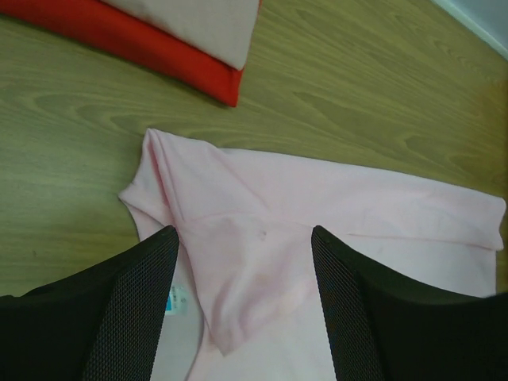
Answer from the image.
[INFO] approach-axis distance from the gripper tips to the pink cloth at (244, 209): 9.2 cm.
